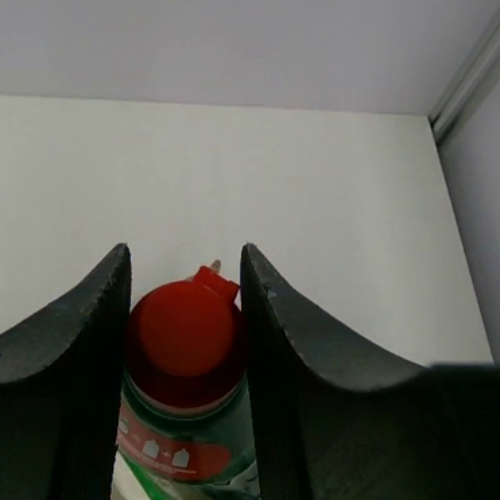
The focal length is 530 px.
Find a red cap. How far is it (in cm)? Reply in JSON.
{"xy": [186, 341], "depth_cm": 11.5}
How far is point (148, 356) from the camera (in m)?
0.114
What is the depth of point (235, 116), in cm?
66.1
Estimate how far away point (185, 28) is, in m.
0.563
